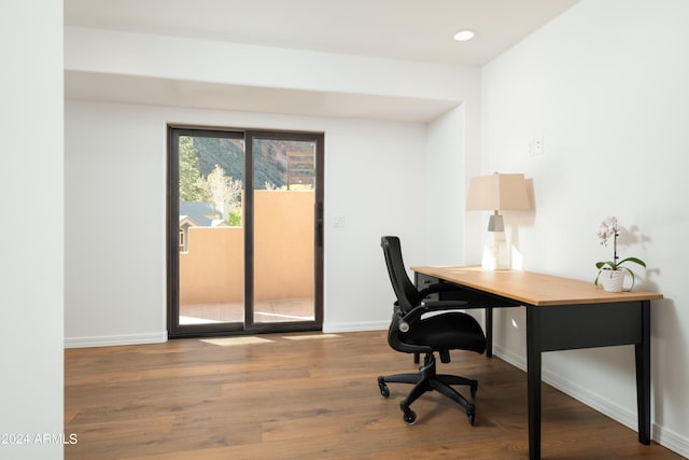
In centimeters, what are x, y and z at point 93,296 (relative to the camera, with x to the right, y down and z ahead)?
(-218, 58, 358)

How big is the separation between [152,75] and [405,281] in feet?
7.53

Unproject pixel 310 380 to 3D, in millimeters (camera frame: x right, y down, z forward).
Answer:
(-230, 1022, 2797)

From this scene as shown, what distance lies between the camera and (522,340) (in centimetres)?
304

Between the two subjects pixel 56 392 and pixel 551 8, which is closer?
pixel 56 392

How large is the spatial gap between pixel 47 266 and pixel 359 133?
11.2 ft

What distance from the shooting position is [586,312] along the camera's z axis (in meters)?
1.91

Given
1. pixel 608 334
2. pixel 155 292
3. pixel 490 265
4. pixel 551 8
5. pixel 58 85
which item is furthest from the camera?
pixel 155 292

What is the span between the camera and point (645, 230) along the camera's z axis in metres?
2.08

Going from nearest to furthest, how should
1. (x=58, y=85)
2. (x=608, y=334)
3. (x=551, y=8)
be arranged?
(x=58, y=85) < (x=608, y=334) < (x=551, y=8)

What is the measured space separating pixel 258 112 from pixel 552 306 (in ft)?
9.79

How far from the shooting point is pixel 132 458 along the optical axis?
188cm

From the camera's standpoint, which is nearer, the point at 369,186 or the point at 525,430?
the point at 525,430

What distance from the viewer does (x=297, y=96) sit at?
334 cm

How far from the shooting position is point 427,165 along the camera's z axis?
4203 mm

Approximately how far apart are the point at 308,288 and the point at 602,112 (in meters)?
2.85

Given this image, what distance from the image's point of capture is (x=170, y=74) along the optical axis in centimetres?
297

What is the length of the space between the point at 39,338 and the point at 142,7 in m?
2.41

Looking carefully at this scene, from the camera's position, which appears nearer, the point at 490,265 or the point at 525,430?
the point at 525,430

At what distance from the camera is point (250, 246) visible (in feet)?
13.0

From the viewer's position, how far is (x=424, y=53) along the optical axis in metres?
3.28

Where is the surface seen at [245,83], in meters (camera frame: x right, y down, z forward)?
(-0.74, -1.10, 3.10)

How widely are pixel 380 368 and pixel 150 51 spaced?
9.28 feet
